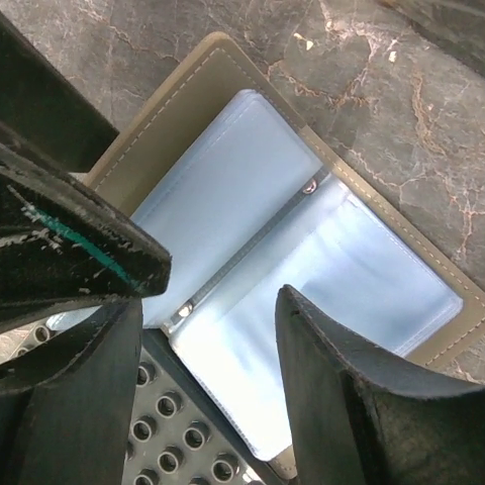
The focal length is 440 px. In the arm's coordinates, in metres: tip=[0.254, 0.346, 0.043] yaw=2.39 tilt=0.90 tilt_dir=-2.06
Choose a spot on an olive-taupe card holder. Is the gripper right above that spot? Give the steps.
Olive-taupe card holder: pixel (216, 71)
Spot straight below the gripper: (228, 284)
Error right in the picture ≈ 0.009 m (as if seen from straight overhead; perspective puts the point's pixel left of the landing spot)
Error up in the picture ≈ 0.068 m
Picture right, in the arm's axes = (cos(yaw), sin(yaw)) = (cos(2.39), sin(2.39)) = (-0.731, 0.683)
Picture up, in the arm's axes = (-sin(yaw), cos(yaw)) = (-0.683, -0.731)
Move = error right * picture right + error up * picture up = 0.009 * (-0.731, 0.683) + 0.068 * (-0.683, -0.731) = (-0.053, -0.044) m
Target = tip + move = (0.254, 0.346) + (-0.053, -0.044) = (0.201, 0.302) m
Distance to move = sqrt((-0.053)^2 + (-0.044)^2) = 0.069 m
Lined up (within 0.02 m)? 0.069 >= 0.02, so no
